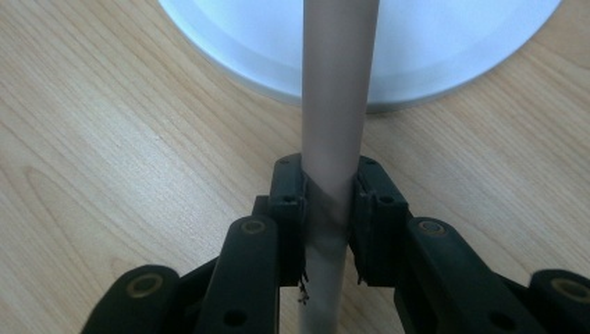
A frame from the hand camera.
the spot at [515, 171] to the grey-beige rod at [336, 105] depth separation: 6.4 cm
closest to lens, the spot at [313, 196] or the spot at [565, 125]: The spot at [313, 196]
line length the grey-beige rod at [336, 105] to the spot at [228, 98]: 8.1 cm
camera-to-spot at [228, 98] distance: 14.0 cm
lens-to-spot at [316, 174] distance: 8.3 cm
